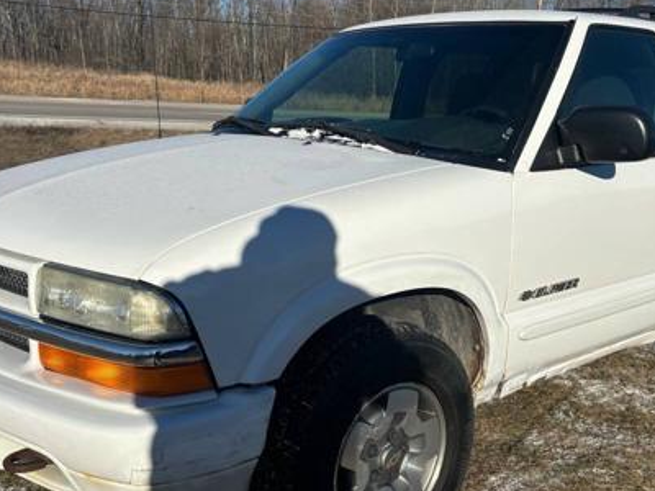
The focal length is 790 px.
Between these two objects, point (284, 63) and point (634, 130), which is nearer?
point (634, 130)

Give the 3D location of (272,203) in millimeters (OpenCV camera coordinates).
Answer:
(-166, -127, 2425)

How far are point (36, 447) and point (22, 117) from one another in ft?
57.4

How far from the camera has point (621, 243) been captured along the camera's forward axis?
129 inches

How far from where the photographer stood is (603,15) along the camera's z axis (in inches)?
139

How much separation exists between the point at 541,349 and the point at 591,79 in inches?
45.3

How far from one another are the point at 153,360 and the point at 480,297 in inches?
47.5

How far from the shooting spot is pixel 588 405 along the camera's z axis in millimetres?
4082

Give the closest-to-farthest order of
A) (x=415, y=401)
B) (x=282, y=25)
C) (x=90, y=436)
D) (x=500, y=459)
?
(x=90, y=436) → (x=415, y=401) → (x=500, y=459) → (x=282, y=25)

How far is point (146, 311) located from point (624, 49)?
2500 mm

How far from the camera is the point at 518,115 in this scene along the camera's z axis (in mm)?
3015

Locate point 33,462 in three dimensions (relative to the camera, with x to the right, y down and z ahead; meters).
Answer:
(-0.87, 0.65, 2.39)

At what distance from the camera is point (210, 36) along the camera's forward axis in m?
51.4

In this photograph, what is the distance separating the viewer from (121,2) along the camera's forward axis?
53333 mm

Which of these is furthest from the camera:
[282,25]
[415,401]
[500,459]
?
[282,25]

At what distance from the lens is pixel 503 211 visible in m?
2.78

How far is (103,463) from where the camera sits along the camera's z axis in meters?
2.11

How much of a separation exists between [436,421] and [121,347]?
1.12 metres

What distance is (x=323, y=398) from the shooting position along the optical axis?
90.5 inches

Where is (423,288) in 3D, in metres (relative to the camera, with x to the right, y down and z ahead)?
(0.32, 0.14, 2.61)

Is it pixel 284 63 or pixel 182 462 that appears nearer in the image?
pixel 182 462

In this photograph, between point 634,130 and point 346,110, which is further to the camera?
point 346,110

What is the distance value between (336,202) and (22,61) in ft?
174
